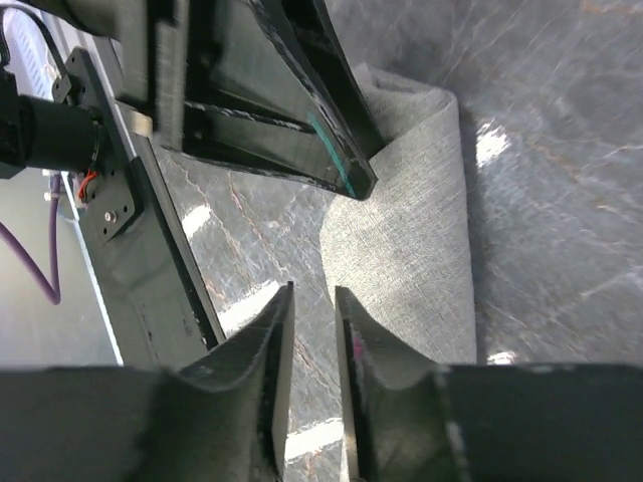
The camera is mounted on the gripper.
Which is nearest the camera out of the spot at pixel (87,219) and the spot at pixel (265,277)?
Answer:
the spot at pixel (265,277)
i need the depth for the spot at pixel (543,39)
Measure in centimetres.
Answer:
18.3cm
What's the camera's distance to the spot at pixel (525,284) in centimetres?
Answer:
19.0cm
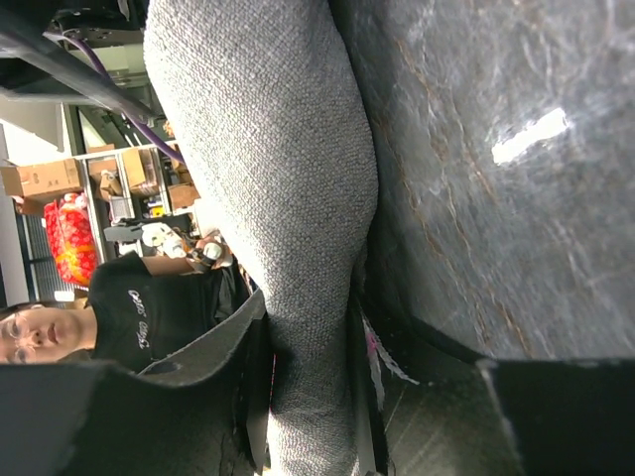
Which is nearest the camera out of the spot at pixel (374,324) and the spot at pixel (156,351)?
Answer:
the spot at pixel (374,324)
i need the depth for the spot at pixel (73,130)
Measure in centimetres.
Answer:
317.9cm
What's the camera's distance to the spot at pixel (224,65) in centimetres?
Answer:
9.2cm
